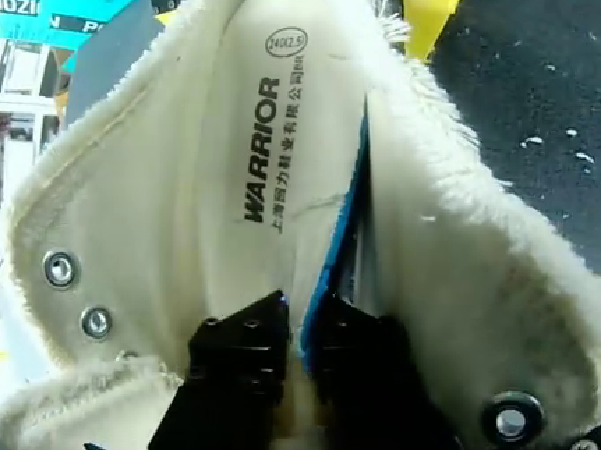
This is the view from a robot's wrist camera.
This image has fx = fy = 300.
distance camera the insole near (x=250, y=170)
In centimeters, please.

10.2 centimeters from the camera.

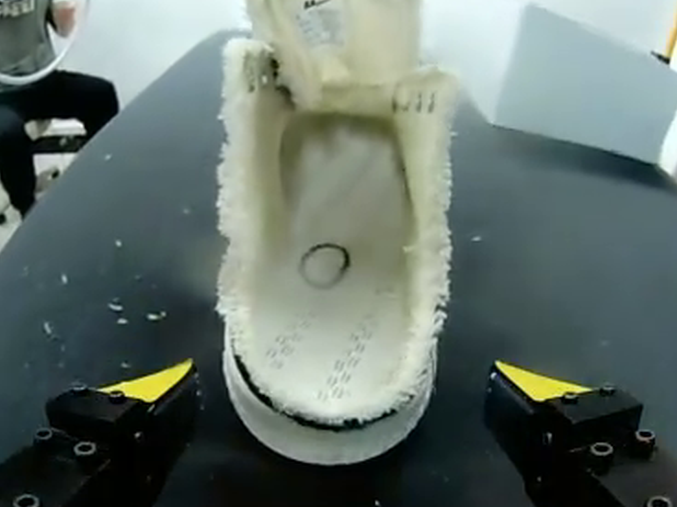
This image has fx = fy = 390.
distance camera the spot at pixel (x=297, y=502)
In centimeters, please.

11.0 centimeters from the camera.

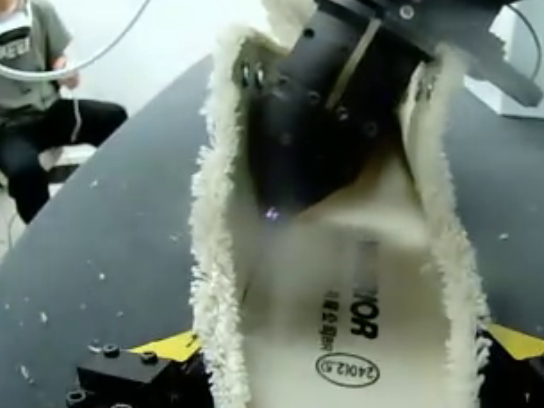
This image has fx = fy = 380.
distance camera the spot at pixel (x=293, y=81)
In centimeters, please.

13.2 centimeters from the camera.

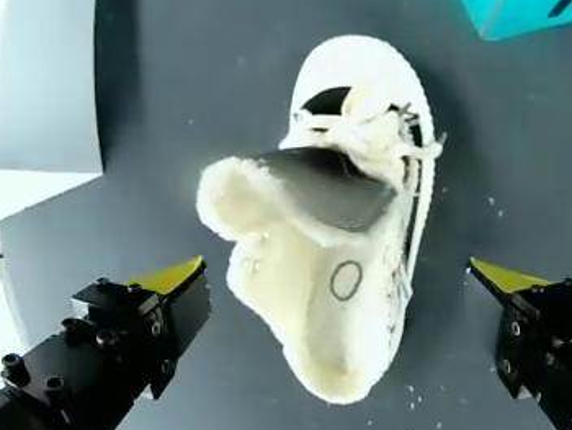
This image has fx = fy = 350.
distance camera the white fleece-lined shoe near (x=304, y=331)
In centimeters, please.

23.4 centimeters from the camera.

